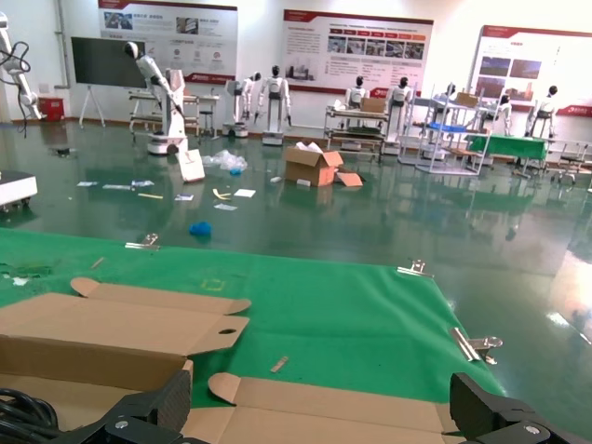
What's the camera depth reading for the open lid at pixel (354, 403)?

1.4 ft

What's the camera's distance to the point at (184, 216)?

9.9 ft

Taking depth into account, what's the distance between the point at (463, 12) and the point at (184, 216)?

19.0 ft

